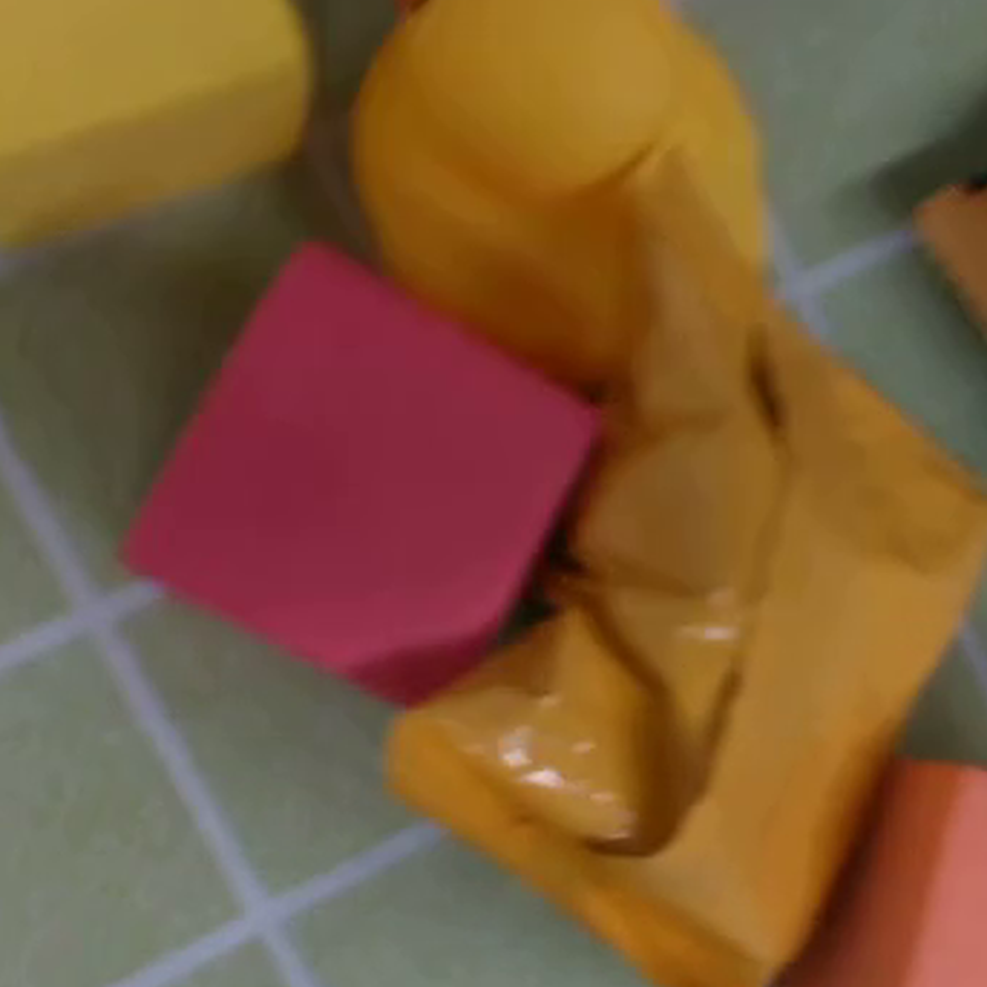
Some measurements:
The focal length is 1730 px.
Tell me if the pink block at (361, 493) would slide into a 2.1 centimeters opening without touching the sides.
no

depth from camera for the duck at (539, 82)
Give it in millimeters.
183 millimeters or so.

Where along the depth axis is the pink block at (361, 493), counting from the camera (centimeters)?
About 17.8 centimeters.

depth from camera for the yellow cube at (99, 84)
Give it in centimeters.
The depth is 17.3 centimeters.

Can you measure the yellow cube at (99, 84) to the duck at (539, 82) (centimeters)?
~4.4 centimeters

